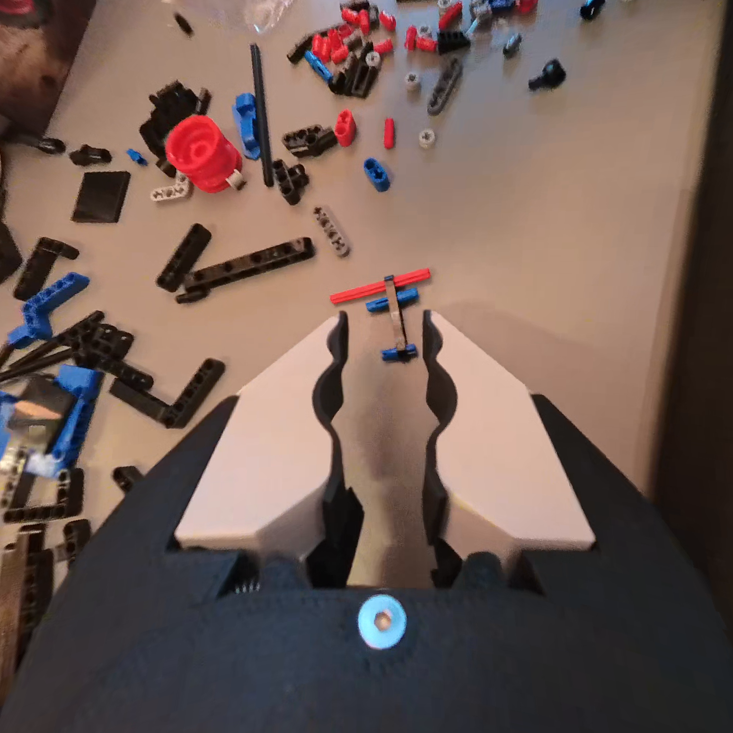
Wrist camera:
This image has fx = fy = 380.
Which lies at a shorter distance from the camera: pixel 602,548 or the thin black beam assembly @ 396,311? pixel 602,548
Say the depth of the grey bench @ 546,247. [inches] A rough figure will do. 6 in or so.
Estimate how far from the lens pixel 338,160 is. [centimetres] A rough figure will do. Roughly 20 cm.
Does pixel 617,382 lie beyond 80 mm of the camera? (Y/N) Y
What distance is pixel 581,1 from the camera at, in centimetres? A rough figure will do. Roughly 17 cm from the viewpoint.
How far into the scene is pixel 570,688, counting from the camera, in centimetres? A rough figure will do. Estimated at 4 cm.
